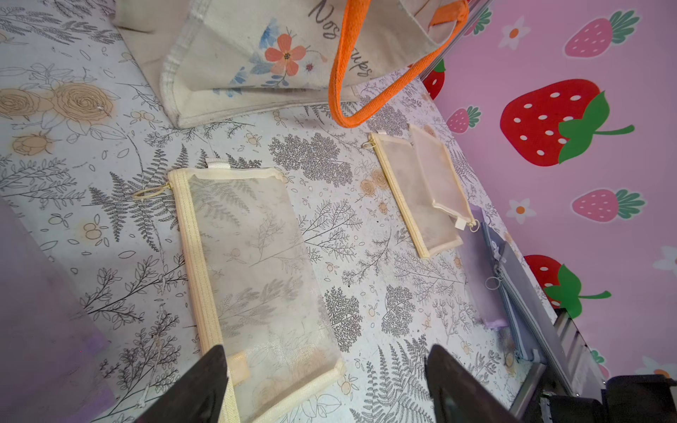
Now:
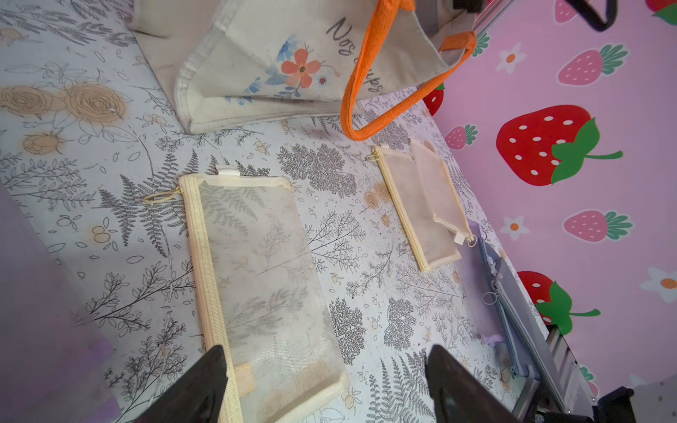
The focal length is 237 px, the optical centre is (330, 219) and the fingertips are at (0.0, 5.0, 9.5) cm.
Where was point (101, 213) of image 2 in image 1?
[92, 210]
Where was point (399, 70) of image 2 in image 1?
[386, 51]
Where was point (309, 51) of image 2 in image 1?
[292, 36]
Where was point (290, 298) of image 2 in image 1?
[284, 288]
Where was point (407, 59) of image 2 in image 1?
[393, 39]
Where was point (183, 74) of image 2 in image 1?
[167, 68]
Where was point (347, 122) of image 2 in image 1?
[336, 109]
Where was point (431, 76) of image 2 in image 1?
[420, 56]
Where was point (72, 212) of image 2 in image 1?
[63, 210]
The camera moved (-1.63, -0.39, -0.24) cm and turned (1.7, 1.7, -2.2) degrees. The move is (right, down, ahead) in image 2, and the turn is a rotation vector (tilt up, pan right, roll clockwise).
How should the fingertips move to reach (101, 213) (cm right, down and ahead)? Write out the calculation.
In image 1: (92, 210)
Lens distortion: small
With the camera's turn undone = (92, 210) rotated by (-1.7, -1.7, 2.2) degrees = (78, 207)
Parallax in x = 78 - 101 = -23 px
Pixels from centre = 78 - 330 = -252 px
Depth = (focal length · move right - pixels from centre · move ahead) / parallax = (237 · (-1.63) - (-252) · (-0.24)) / (-23) = (-386.31 - 60.48) / (-23) = -446.79 / (-23) = 19.4 cm
Right of the camera = (x - centre x) · depth / focal length = (101 - 330) · 19.4 / 237 = -18.7 cm
Down from the camera = (y - centre y) · depth / focal length = (213 - 219) · 19.4 / 237 = -0.5 cm
Offset = (right, down, depth) - fingertips = (-18.7, -0.5, 19.4) - (0.0, 5.0, 9.5) = (-18.7, -5.5, 9.9) cm
Between the fingers? no
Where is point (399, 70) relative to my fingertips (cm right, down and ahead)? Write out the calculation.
In image 1: (386, 51)
Lens distortion: small
With the camera's turn undone = (386, 51) rotated by (-1.7, -1.7, 2.2) degrees = (384, 65)
Parallax in x = 384 - 399 = -15 px
Pixels from centre = 384 - 330 = 54 px
Depth = (focal length · move right - pixels from centre · move ahead) / parallax = (237 · (-1.63) - 54 · (-0.24)) / (-15) = (-386.31 - (-12.96)) / (-15) = -373.35 / (-15) = 24.9 cm
Right of the camera ≈ 7.2 cm
Down from the camera ≈ -14.7 cm
Offset = (right, down, depth) - fingertips = (7.2, -14.7, 24.9) - (0.0, 5.0, 9.5) = (7.2, -19.7, 15.4) cm
Between the fingers? no
